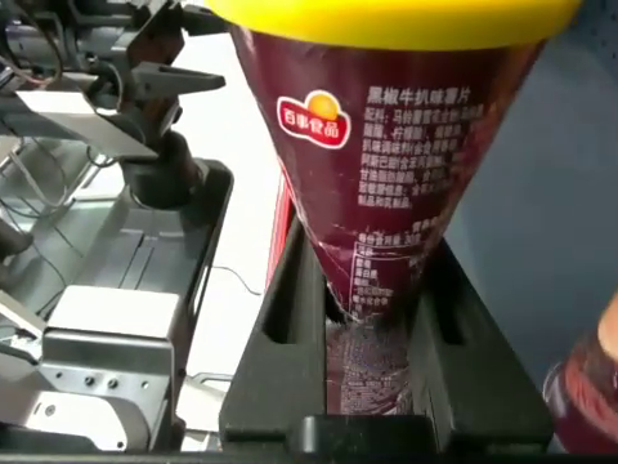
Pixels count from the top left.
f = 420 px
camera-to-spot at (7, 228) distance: 170 cm
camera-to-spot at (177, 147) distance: 50 cm
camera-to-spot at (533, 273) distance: 26 cm
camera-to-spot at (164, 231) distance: 52 cm
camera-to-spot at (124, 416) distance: 41 cm
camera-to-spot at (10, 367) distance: 43 cm
